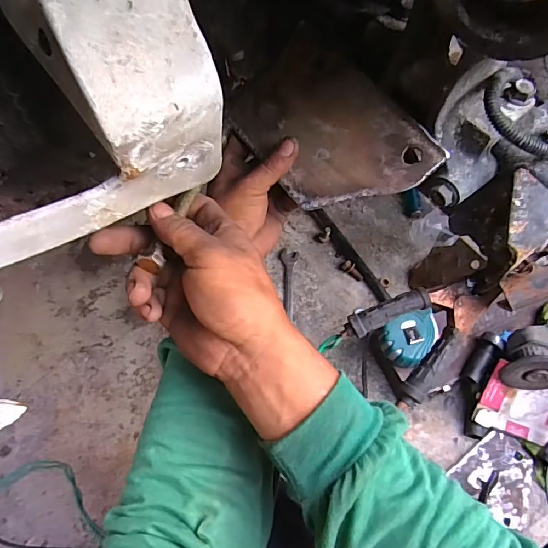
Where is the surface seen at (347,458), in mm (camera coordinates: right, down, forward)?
(43, 108, 250)

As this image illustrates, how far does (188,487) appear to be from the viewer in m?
0.285

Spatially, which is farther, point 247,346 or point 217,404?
point 217,404

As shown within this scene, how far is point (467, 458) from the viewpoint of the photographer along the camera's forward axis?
25.89 inches

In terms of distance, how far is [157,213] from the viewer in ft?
0.926

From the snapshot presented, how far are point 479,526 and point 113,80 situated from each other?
0.995 ft

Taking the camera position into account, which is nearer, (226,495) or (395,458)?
(395,458)

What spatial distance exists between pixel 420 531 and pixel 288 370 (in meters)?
0.115

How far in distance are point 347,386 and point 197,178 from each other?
0.157 meters

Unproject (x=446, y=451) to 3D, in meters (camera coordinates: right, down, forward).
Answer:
(0.268, 0.276, 0.669)

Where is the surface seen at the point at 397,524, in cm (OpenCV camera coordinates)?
(7.0, 14.1, 24.3)

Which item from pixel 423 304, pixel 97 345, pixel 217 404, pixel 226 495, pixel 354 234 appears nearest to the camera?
pixel 226 495

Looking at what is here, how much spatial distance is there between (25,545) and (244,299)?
0.628 meters

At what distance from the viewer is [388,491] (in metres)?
0.249

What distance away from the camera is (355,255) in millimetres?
807

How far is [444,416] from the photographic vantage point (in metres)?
0.692

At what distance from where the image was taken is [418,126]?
0.349 m

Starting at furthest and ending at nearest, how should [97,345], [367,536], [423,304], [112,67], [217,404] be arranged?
1. [97,345]
2. [423,304]
3. [217,404]
4. [367,536]
5. [112,67]

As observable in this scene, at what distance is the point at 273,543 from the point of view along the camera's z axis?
332 mm

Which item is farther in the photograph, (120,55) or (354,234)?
(354,234)

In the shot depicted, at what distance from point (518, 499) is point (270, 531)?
489mm

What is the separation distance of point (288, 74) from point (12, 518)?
71.6cm

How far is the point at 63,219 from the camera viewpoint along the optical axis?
22.3 cm
